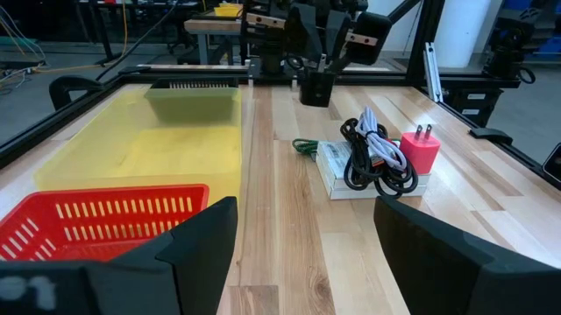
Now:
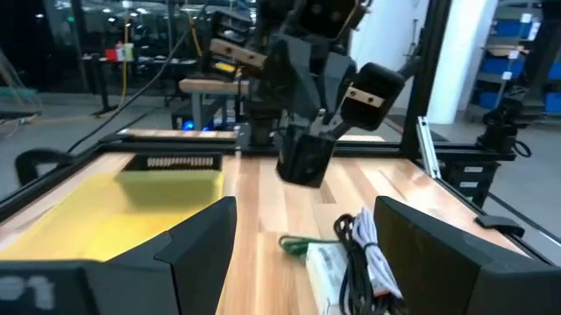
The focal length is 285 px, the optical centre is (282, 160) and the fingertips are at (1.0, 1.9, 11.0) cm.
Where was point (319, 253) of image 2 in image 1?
[327, 147]
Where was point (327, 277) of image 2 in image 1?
[334, 162]
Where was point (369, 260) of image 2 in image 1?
[370, 143]
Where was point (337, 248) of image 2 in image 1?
[343, 144]
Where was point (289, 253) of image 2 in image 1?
[301, 152]
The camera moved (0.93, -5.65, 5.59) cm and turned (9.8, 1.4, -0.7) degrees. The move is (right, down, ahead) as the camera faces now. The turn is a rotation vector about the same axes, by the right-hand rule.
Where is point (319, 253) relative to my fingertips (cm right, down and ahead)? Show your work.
In image 1: (327, 147)
Lens distortion: small
Without the rotation = (327, 147) rotated by (-9.8, -1.4, 0.7) degrees = (320, 196)
Shift in y = 196 - 253 = -57 px
Pixels from centre = 196 - 160 = 36 px
Depth = (focal length * move down - pixels from centre * move ahead) / shift = (285 * (-5.65) - 36 * 5.59) / (-57) = (-1610.25 - 201.24) / (-57) = -1811.49 / (-57) = 31.8 cm
Right of the camera = (x - centre x) * depth / focal length = (319 - 282) * 31.8 / 285 = 4.1 cm
Down from the camera = (y - centre y) * depth / focal length = (253 - 160) * 31.8 / 285 = 10.4 cm
From the fingertips = (right, down, depth) - fingertips = (4.1, 10.4, 31.8) - (1.0, 1.9, 11.0) = (3.1, 8.5, 20.8) cm
If I closed now, would that point be between the fingertips? no
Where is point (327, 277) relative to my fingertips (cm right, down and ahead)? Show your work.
In image 1: (334, 162)
Lens distortion: small
Without the rotation = (334, 162) rotated by (-9.8, -1.4, 0.7) degrees = (327, 212)
Shift in y = 212 - 277 = -65 px
Pixels from centre = 212 - 160 = 52 px
Depth = (focal length * move down - pixels from centre * move ahead) / shift = (285 * (-5.65) - 52 * 5.59) / (-65) = (-1610.25 - 290.68) / (-65) = -1900.93 / (-65) = 29.2 cm
Right of the camera ~ 4.6 cm
Down from the camera ~ 12.2 cm
From the fingertips = (right, down, depth) - fingertips = (4.6, 12.2, 29.2) - (1.0, 1.9, 11.0) = (3.6, 10.3, 18.2) cm
If I closed now, would that point be between the fingertips? no
